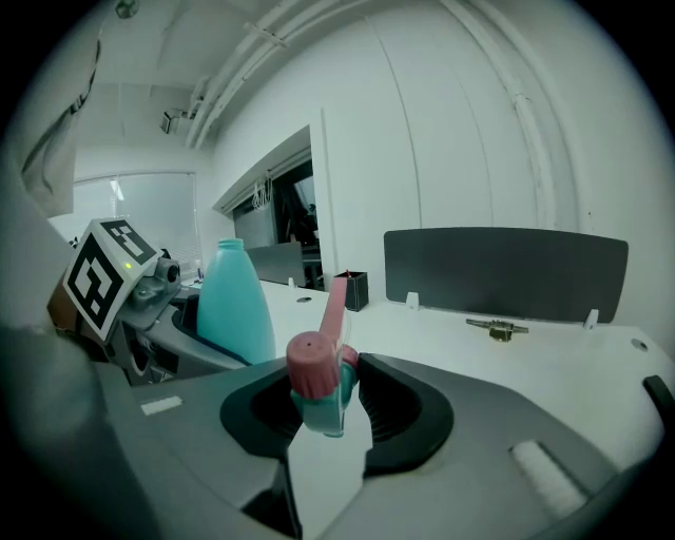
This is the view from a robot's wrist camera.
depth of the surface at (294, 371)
Maybe 6.3 cm.
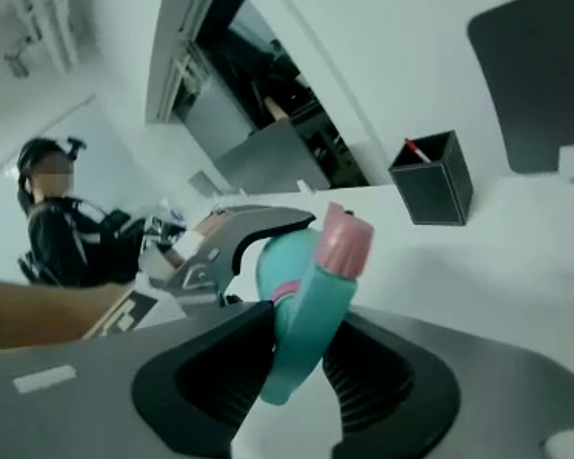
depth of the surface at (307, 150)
Maybe 56.3 cm.
